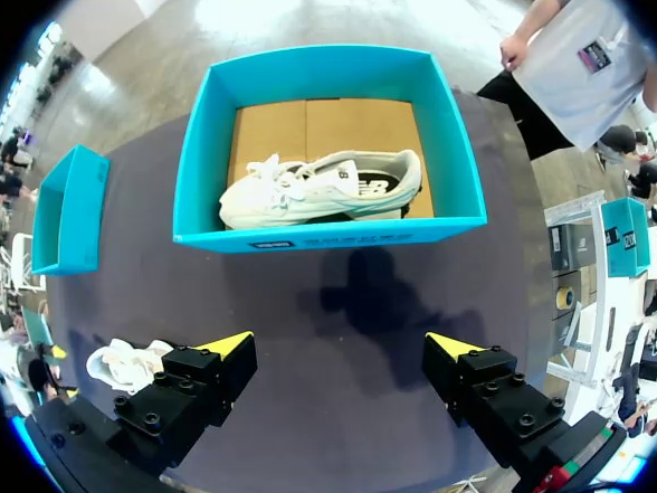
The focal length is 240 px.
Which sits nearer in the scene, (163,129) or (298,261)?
(298,261)

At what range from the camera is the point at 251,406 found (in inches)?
13.36

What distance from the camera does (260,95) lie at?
1.215 feet

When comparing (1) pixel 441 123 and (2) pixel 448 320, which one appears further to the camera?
(2) pixel 448 320

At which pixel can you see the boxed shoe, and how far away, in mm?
(320, 187), 266 mm

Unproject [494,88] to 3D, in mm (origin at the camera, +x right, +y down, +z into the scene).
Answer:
(425, -419, 395)

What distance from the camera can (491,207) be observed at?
370 millimetres

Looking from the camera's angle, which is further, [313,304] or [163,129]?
[163,129]

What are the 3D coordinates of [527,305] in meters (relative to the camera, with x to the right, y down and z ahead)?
(0.410, 0.121, 0.345)

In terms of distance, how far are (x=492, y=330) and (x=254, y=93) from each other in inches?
24.91

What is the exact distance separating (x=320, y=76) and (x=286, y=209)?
25.6cm

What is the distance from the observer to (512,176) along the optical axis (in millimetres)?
377

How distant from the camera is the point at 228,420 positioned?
334mm

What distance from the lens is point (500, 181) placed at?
0.376 m

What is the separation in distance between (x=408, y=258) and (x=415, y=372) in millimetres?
198

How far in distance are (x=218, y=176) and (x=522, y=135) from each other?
688mm

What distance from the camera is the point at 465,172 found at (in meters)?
0.255

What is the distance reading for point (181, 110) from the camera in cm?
131.4
